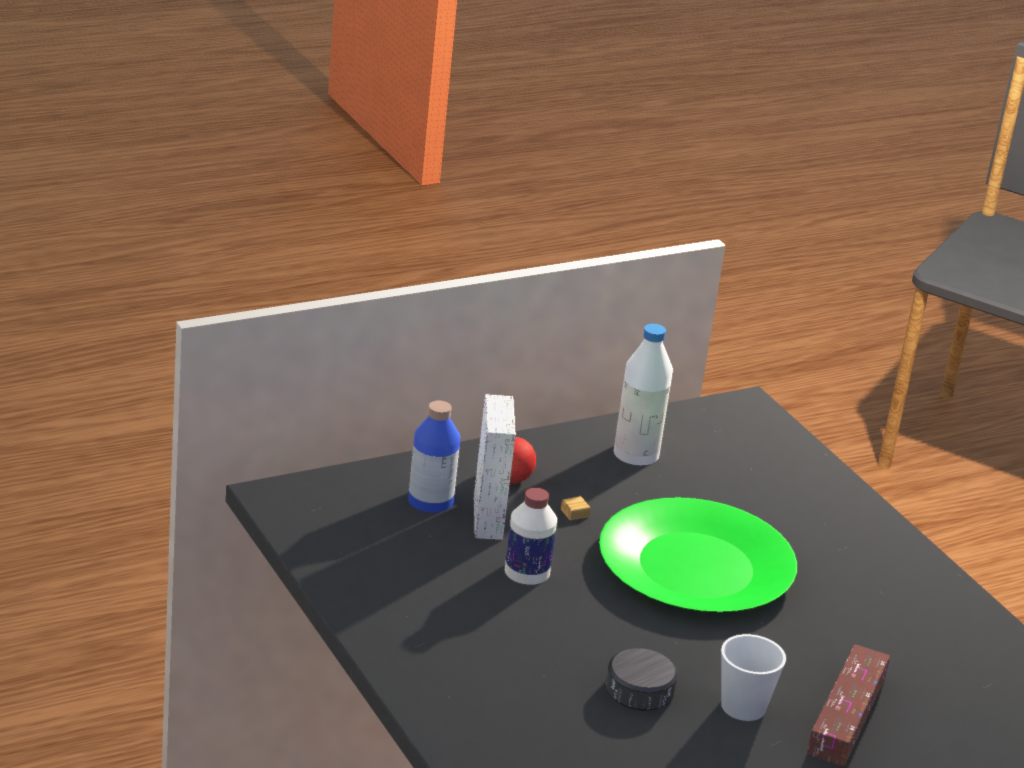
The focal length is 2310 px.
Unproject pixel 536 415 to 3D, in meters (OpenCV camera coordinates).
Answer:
(0.037, 0.048, 3.538)

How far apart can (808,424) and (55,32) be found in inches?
104.61

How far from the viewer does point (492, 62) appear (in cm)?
665.8

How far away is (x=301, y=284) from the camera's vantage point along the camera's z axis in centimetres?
537.4

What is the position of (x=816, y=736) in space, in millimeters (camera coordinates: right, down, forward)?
(359, 416, 2728)

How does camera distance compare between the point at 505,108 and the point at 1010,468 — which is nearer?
the point at 1010,468

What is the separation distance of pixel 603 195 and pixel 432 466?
2963mm

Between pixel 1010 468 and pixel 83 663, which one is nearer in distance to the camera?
pixel 83 663

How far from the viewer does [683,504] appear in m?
3.16

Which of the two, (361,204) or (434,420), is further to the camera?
(361,204)

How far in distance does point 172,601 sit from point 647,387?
0.77 metres

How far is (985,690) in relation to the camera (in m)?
2.89

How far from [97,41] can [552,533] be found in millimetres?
3906

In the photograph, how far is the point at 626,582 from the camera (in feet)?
9.77

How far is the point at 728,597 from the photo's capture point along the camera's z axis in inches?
118.18

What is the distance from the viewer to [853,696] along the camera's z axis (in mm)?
2793

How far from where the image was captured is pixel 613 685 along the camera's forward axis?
2.79 metres
